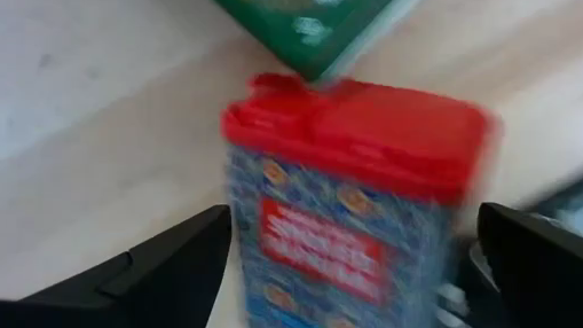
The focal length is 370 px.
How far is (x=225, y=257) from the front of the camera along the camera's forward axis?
104mm

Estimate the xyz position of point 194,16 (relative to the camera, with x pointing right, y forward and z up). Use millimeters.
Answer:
(-28, 110, 43)

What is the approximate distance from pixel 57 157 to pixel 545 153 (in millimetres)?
203

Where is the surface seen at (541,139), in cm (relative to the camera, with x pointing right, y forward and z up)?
(11.8, 16.5, 1.2)

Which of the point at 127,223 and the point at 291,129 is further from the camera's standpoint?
the point at 127,223

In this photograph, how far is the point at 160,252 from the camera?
77mm

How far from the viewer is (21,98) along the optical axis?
0.367 ft

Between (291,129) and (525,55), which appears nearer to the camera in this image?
(291,129)

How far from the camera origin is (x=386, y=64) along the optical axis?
0.131 metres

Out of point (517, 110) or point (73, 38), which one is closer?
point (73, 38)

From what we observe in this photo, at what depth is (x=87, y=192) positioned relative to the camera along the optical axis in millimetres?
130

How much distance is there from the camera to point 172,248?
7.9cm

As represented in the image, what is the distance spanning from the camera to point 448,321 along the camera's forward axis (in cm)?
17.1

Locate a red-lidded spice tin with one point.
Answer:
[347, 213]

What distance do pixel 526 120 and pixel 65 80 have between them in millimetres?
177

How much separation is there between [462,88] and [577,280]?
0.093 meters

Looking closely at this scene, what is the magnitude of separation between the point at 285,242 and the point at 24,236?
95 millimetres

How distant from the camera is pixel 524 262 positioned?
8.2cm
